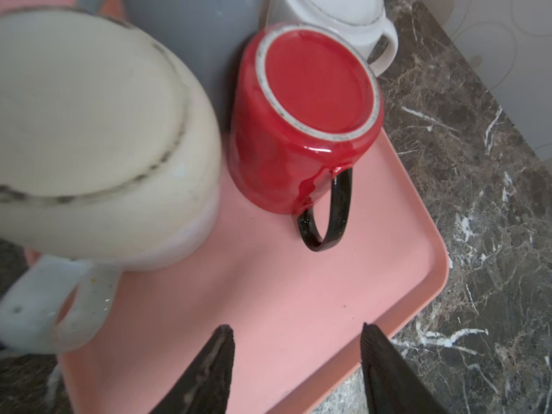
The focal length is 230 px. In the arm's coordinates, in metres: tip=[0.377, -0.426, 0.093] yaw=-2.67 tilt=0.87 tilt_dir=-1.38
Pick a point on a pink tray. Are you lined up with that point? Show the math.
Pink tray: at (292, 305)
Where the gripper would land, going straight down: (261, 325)
Gap right in the image ≈ 0.022 m
Gap up in the image ≈ 0.012 m
Image right, in the arm's axes = (cos(yaw), sin(yaw)) = (cos(-2.67), sin(-2.67)) = (-0.891, -0.454)
Image up, in the arm's axes = (-sin(yaw), cos(yaw)) = (0.454, -0.891)
Move = gap right × image right + gap up × image up = 0.022 × (-0.891, -0.454) + 0.012 × (0.454, -0.891) = (-0.014, -0.021) m
Goal = tip + move = (0.377, -0.426) + (-0.014, -0.021) = (0.363, -0.447) m
Distance to move = √((-0.014)² + (-0.021)²) = 0.025 m
Lined up (within 0.02 m)? 0.025 ≥ 0.02, so no
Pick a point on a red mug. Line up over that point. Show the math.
Red mug: at (306, 118)
Where the gripper would land, going straight down: (261, 325)
Gap right in the image ≈ -0.001 m
Gap up in the image ≈ 0.090 m
Image right, in the arm's axes = (cos(yaw), sin(yaw)) = (cos(-2.67), sin(-2.67)) = (-0.891, -0.454)
Image up, in the arm's axes = (-sin(yaw), cos(yaw)) = (0.454, -0.891)
Move = gap right × image right + gap up × image up = -0.001 × (-0.891, -0.454) + 0.090 × (0.454, -0.891) = (0.042, -0.080) m
Goal = tip + move = (0.377, -0.426) + (0.042, -0.080) = (0.419, -0.506) m
Distance to move = √(0.042² + (-0.080)²) = 0.090 m
Already lined up (within 0.02 m)? 0.090 ≥ 0.02, so no
